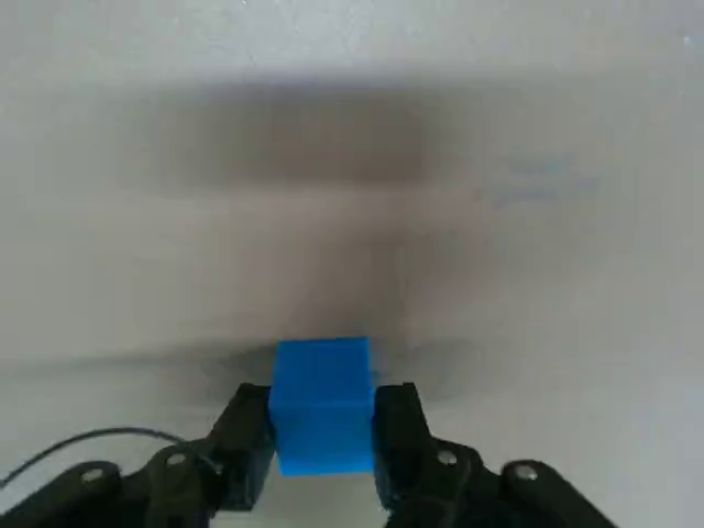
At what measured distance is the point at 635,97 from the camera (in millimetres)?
132

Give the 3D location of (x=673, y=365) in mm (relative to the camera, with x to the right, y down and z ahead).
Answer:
(137, 42, 182)

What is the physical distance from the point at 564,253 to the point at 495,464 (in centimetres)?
11.3

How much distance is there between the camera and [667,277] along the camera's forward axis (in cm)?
16.2

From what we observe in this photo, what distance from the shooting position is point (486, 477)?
3.92 inches

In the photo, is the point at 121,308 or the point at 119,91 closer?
the point at 119,91

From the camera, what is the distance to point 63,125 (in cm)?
12.8

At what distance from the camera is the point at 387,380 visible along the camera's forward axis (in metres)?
0.18

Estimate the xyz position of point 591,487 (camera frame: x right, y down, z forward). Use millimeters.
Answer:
(121, 113, 217)

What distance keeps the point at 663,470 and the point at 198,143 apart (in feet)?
0.86

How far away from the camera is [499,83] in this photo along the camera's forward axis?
128mm

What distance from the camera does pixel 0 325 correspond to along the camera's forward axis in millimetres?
158

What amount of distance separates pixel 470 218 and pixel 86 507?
13.1 centimetres

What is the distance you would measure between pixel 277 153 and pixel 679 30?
12.4 cm

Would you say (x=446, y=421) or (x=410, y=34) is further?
(x=446, y=421)

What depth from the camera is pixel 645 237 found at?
0.504 ft

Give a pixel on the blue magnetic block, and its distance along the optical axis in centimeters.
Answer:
[321, 405], 12.8 centimeters

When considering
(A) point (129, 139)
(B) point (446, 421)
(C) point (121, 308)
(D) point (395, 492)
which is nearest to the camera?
(D) point (395, 492)
